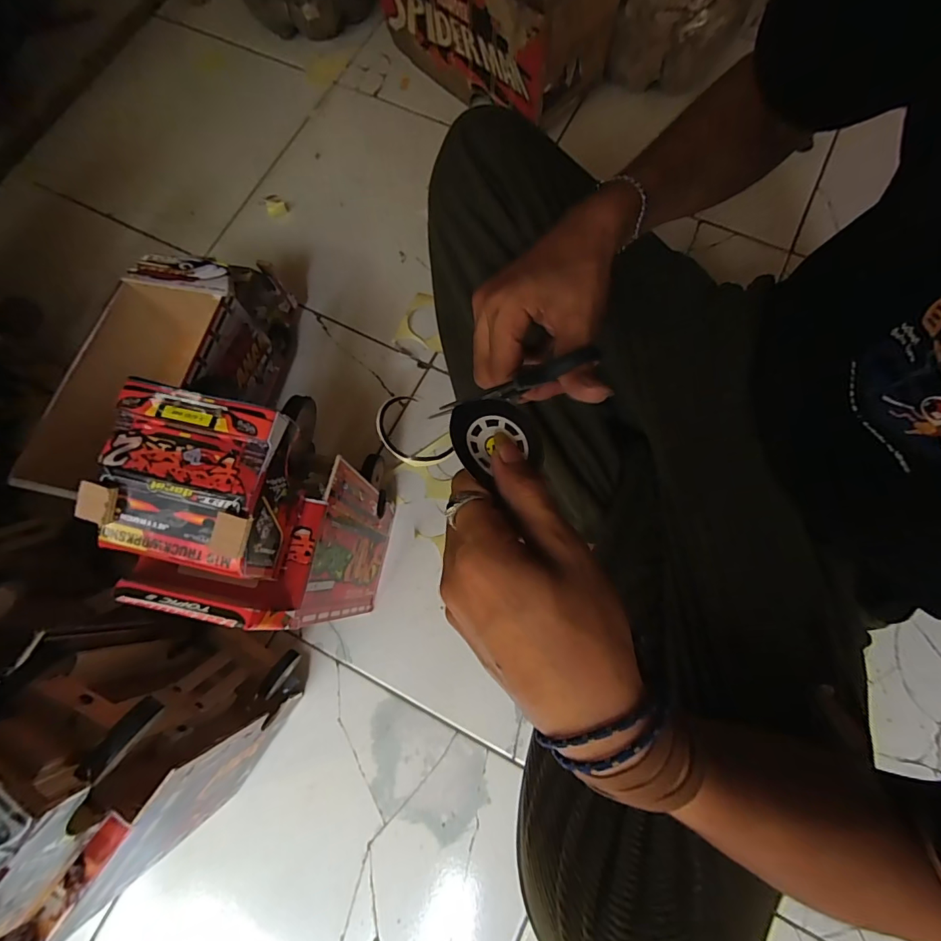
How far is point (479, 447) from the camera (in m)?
0.233
